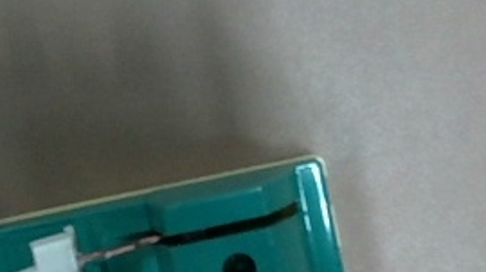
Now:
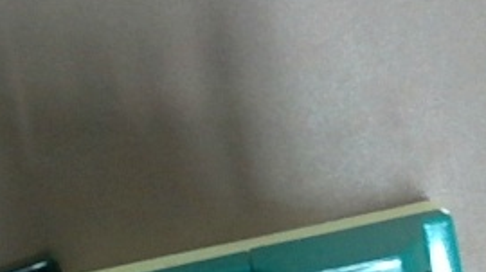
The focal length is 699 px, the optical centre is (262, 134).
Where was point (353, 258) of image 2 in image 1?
[225, 189]
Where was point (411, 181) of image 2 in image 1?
[297, 136]
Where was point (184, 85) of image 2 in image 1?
[102, 53]
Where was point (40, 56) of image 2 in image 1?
out of view
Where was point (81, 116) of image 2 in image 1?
[13, 79]
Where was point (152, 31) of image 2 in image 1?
[74, 6]
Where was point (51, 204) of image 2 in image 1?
out of view
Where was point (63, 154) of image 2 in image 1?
out of view
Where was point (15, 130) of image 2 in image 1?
out of view
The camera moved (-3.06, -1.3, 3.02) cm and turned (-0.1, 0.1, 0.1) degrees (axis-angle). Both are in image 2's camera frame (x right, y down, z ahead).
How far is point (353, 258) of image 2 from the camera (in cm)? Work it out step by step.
Match in image 1: (225, 189)
Lens distortion: small
Corrected for the turn = (225, 189) rotated by (0.1, -0.1, -0.1) degrees = (224, 188)
Disparity in x = 224 - 353 = -129 px
Pixels from centre = 224 - 262 = -38 px
Depth = (focal length * move right - pixels from centre * move ahead) / disparity = (699 * (-3.06) - (-38) * 3.02) / (-129) = (-2138.94 - (-114.76)) / (-129) = -2024.18 / (-129) = 15.7 cm
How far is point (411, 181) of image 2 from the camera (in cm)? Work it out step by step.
Match in image 1: (297, 136)
Lens distortion: small
Corrected for the turn = (297, 136) rotated by (0.1, -0.1, -0.1) degrees = (296, 135)
Disparity in x = 296 - 411 = -115 px
Pixels from centre = 296 - 262 = 34 px
Depth = (focal length * move right - pixels from centre * move ahead) / disparity = (699 * (-3.06) - 34 * 3.02) / (-115) = (-2138.94 - 102.68) / (-115) = -2241.62 / (-115) = 19.5 cm
